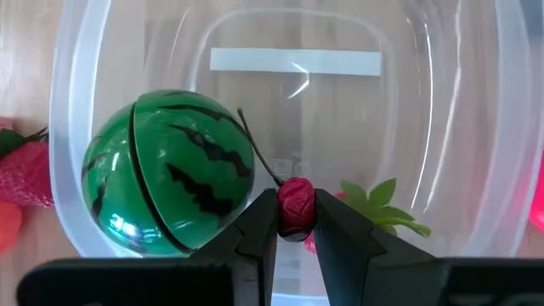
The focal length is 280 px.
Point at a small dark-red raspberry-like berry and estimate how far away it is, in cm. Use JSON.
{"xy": [296, 205], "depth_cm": 9.4}
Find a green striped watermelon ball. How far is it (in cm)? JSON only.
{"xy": [167, 172], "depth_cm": 8.0}
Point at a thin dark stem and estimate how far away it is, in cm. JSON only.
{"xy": [265, 164], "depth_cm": 13.8}
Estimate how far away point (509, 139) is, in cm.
13.4
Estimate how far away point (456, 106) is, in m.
0.14
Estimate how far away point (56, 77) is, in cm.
14.8
